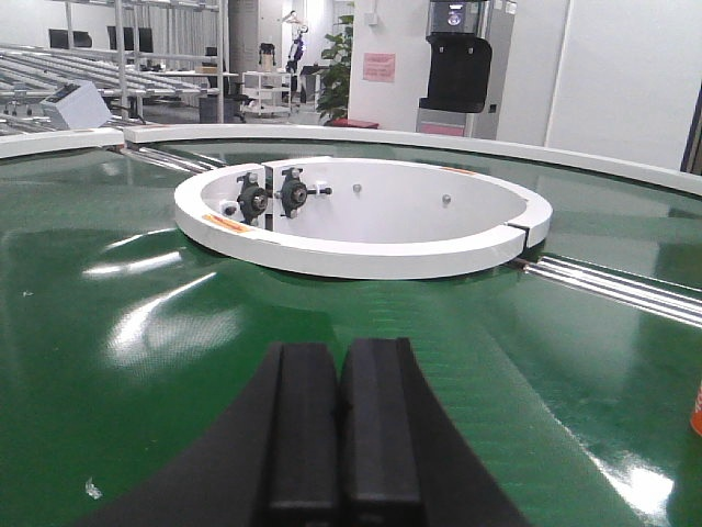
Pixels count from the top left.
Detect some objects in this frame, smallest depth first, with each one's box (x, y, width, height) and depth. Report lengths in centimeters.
- black mechanical part: [75, 338, 454, 189]; 8.8 cm
- orange object: [203, 214, 48, 20]; 66.1 cm
- black mechanical part: [237, 172, 31, 53]; 98.4 cm
- black mechanical part: [280, 168, 28, 49]; 106.5 cm
- white ring-shaped barrier: [174, 158, 379, 121]; 116.8 cm

